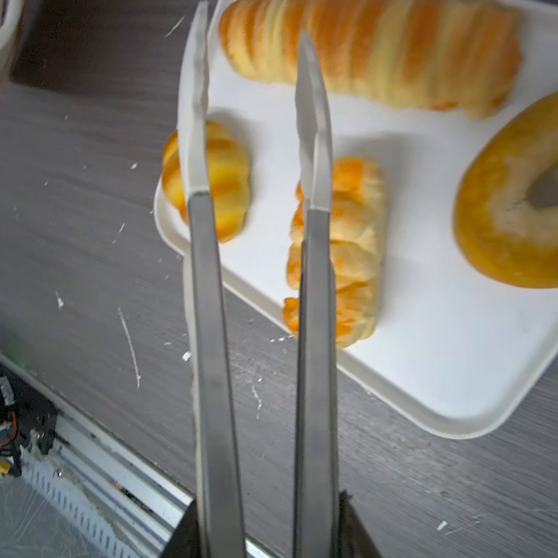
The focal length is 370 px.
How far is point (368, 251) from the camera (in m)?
0.220
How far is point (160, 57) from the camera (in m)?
0.330
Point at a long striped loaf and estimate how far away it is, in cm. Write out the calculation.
Location: (372, 58)
Edges: (218, 25), (521, 61)
Apparent size = √((521 - 218)² + (61 - 25)²) = 305 px
Physical size ≈ 19.4 cm
Depth = focal length · physical size / apparent size = 370 · 19.4 / 305 = 23.5 cm
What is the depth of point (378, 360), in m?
0.257
